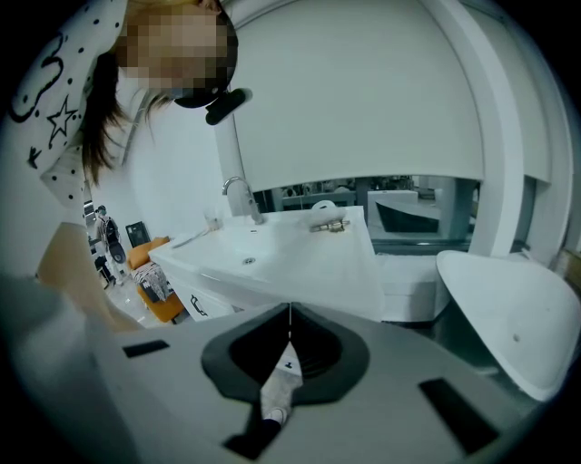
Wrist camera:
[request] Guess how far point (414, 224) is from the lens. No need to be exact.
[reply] Maybe 103 cm.
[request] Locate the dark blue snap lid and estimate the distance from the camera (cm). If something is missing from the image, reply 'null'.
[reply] null
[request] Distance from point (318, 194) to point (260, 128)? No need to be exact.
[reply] Around 83 cm, point to point.
